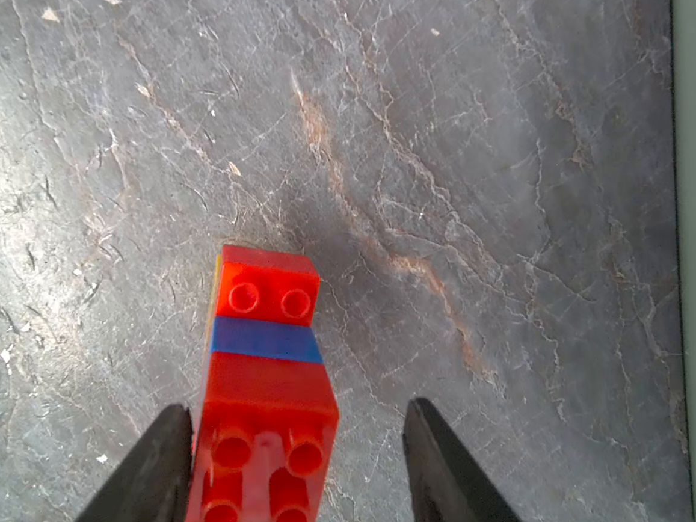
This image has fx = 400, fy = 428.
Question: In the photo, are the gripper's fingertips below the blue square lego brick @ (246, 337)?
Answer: Yes.

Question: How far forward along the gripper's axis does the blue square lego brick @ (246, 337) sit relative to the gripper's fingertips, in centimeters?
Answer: 2.3 cm.

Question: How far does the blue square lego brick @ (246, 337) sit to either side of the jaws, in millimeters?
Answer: 15 mm left.

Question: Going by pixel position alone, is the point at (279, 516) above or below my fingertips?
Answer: Below.

